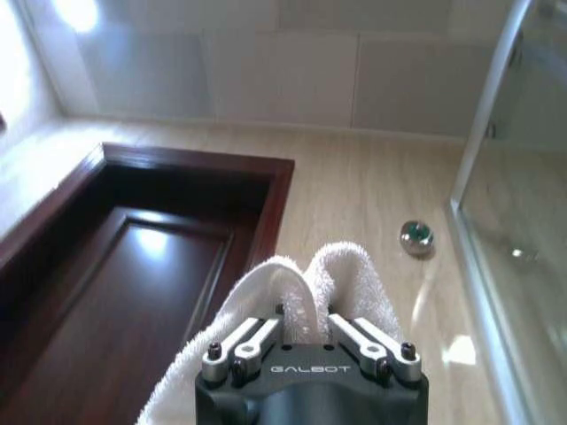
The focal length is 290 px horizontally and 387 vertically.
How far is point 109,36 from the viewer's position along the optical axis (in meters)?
1.231

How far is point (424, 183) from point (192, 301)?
0.820m

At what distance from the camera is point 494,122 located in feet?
2.392

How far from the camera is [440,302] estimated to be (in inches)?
27.84

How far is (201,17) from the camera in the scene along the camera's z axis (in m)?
1.112

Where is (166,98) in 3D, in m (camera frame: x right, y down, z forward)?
(-0.547, -0.405, 1.315)

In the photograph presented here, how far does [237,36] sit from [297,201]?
0.554 m

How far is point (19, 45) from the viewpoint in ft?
4.218

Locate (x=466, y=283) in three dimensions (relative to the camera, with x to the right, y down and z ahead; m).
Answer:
(0.452, 0.125, 0.720)

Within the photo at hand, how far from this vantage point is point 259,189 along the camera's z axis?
107.3 cm

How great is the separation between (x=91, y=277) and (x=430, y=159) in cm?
122.9

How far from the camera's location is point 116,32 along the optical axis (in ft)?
3.988

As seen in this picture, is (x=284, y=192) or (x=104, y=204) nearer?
(x=284, y=192)

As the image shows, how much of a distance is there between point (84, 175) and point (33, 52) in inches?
25.57

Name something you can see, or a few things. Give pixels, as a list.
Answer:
- towel [323,284]

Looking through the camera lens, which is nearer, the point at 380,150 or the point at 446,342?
the point at 446,342

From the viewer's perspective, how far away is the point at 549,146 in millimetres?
549

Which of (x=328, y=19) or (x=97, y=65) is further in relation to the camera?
(x=97, y=65)
